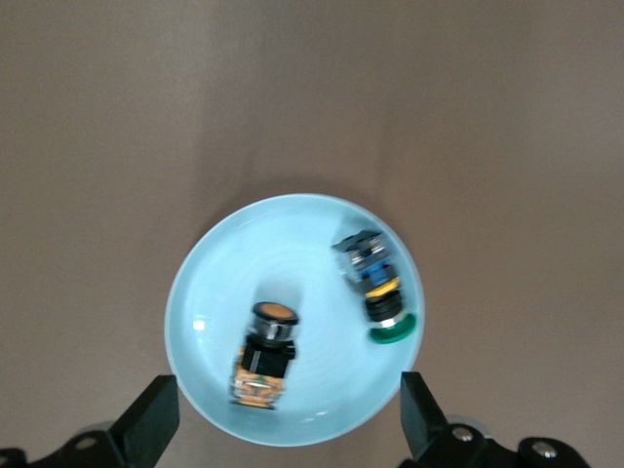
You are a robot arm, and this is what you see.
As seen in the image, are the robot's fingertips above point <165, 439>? Yes.
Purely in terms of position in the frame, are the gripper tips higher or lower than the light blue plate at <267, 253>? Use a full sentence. The gripper tips are lower in the frame.
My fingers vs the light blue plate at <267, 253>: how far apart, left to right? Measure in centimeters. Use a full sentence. Relative to the jaws, the side-to-side position of the light blue plate at <267, 253> is 2.4cm to the left.
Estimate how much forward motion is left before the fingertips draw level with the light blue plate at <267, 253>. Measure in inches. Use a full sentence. The axial distance from the jaws to the light blue plate at <267, 253> is 4.5in.
